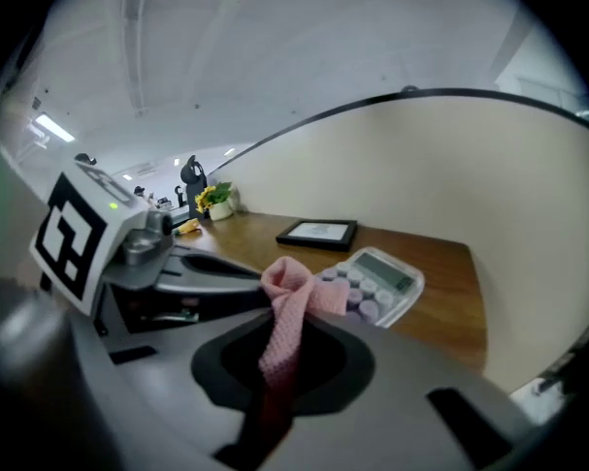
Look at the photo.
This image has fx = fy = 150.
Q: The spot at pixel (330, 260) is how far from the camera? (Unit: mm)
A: 238 millimetres
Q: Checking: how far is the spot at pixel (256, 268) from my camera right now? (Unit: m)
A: 0.251 metres
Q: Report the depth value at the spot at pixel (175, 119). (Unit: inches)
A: 92.3 inches
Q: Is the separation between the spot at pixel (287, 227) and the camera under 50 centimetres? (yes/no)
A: yes
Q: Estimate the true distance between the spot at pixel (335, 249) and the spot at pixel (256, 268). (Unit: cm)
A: 14.4 centimetres
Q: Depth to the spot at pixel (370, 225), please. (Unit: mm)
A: 312 millimetres
